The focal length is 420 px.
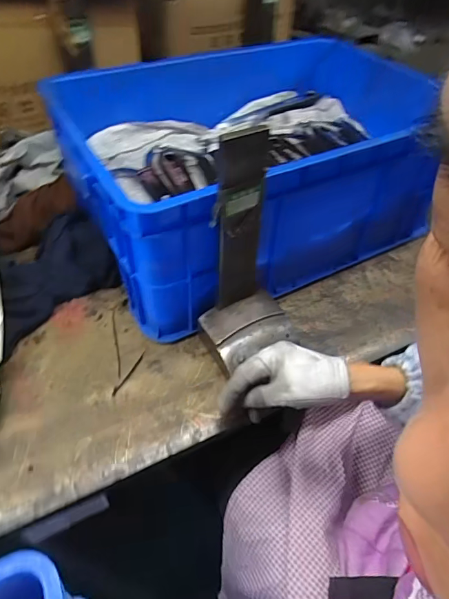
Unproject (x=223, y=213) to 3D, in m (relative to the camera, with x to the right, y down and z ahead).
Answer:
(-0.001, -0.083, 0.402)

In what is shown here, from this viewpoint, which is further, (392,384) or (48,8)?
(48,8)

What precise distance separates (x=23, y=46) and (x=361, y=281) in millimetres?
666

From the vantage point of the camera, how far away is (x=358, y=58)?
0.775 meters

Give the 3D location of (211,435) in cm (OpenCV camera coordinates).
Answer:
(-1.4, 14.6, 44.7)

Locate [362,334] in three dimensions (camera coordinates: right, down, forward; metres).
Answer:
(0.181, 0.047, 0.548)

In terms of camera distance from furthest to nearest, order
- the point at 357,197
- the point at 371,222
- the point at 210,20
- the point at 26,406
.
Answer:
the point at 210,20
the point at 371,222
the point at 357,197
the point at 26,406

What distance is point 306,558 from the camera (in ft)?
1.483

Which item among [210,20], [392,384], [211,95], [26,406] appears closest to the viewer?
[392,384]

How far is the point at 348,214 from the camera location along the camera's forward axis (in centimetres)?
56.2

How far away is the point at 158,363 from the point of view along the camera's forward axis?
504 mm

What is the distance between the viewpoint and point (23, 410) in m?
0.452

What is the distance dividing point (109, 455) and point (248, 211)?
285 millimetres

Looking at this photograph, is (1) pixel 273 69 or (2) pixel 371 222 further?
(1) pixel 273 69

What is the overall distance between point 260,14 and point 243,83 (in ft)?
1.693

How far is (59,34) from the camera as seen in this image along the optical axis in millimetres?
676

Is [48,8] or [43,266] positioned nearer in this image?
[43,266]

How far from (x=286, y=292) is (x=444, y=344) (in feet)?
1.636

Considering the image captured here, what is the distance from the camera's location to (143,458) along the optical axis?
1.398 feet

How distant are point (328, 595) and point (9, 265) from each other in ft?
1.801

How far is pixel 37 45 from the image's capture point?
693mm

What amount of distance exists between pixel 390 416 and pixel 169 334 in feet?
0.887

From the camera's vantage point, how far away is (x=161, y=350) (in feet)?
1.711
